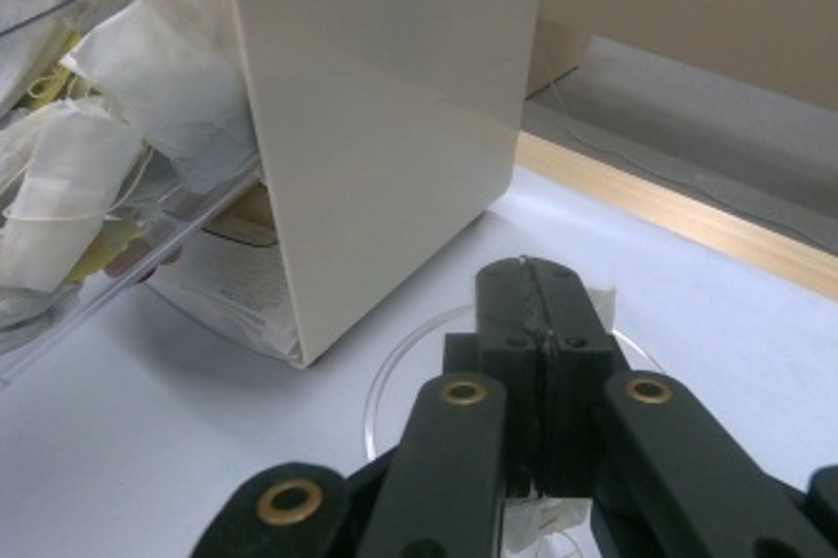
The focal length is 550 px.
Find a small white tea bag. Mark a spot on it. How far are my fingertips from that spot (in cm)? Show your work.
Where the fingertips would meet: pixel (514, 296), depth ≈ 11.2 cm
Small white tea bag: pixel (88, 146), depth ≈ 11.1 cm
Ahead = object depth − fingertip depth = 11.1 − 11.2 = -0.1 cm
Right of the fingertips ≈ -8.7 cm
Down from the fingertips ≈ -3.1 cm
Straight-line distance = √(ahead² + right² + down²) = √((-0.1)² + (-8.7)² + (-3.1)²) = 9.2 cm
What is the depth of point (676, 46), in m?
1.367
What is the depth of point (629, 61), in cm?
221.9
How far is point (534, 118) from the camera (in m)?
1.803
